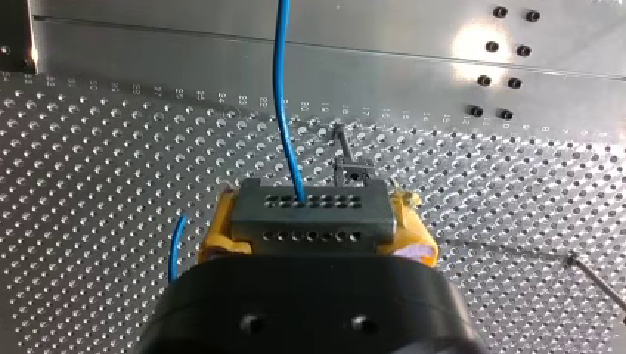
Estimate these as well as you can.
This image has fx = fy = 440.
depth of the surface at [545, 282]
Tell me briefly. The depth is 0.538 m.
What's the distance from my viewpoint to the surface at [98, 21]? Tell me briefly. 0.418 m.
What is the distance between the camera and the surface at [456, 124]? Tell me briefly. Roughly 0.463 m.
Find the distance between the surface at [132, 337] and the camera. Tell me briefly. It's about 0.558 m away.
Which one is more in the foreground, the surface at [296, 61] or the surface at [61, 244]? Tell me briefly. The surface at [296, 61], it seems.
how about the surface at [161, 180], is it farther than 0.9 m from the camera no
